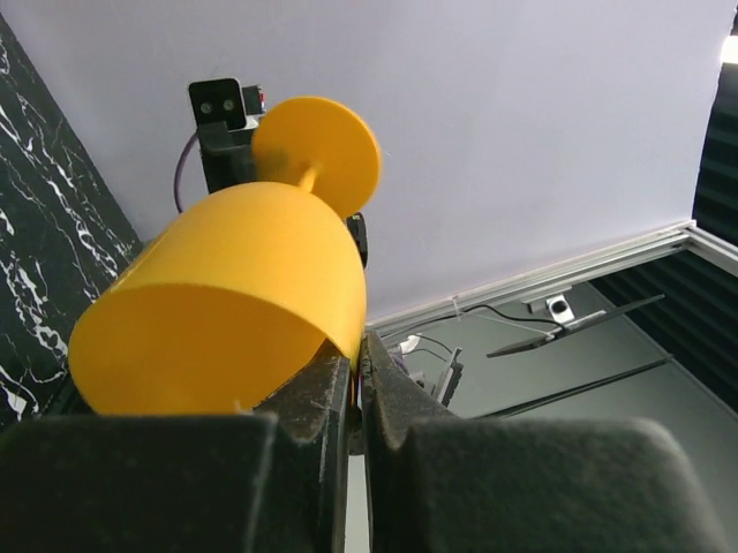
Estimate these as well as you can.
Between pixel <720, 302> and pixel <328, 58>, how far is it? (Unit: cm) -> 295.3
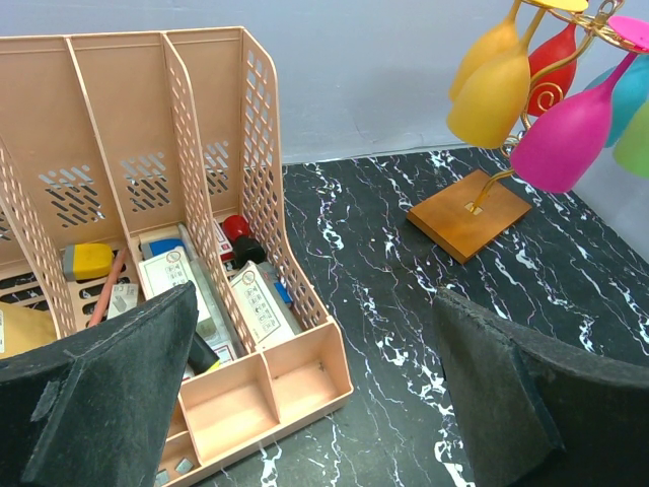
Between pixel <227, 33> and pixel <353, 158>, how far is it? (Unit: cm) -> 38.6
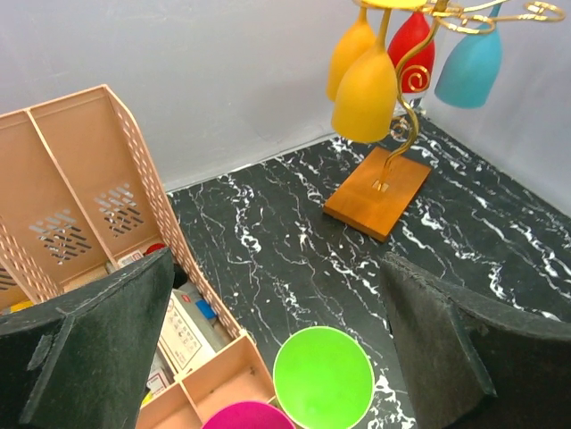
Between pixel <327, 409> and pixel <174, 395>, how far is it? (Unit: cm) -> 15.8
